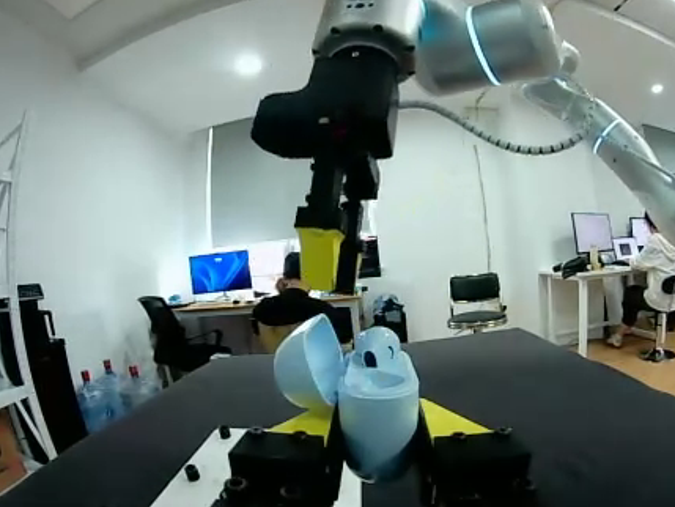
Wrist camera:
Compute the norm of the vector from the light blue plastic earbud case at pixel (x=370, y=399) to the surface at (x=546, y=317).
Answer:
2.83 m
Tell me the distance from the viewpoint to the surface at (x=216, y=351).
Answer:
2.09 m
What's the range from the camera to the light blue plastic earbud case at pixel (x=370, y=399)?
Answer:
0.09 m
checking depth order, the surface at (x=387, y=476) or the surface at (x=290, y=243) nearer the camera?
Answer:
the surface at (x=387, y=476)
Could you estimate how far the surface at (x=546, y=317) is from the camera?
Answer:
2.30 m
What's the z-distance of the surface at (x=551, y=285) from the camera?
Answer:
2.28 m
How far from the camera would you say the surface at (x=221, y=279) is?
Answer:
2.82 m
